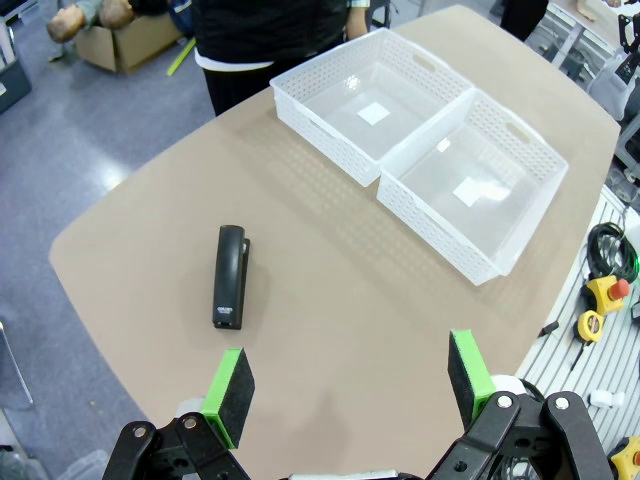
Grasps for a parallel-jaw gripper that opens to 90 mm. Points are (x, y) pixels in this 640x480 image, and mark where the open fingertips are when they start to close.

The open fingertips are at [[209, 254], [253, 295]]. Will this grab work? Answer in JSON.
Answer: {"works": true}

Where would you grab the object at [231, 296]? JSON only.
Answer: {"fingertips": [[210, 279], [251, 282]]}

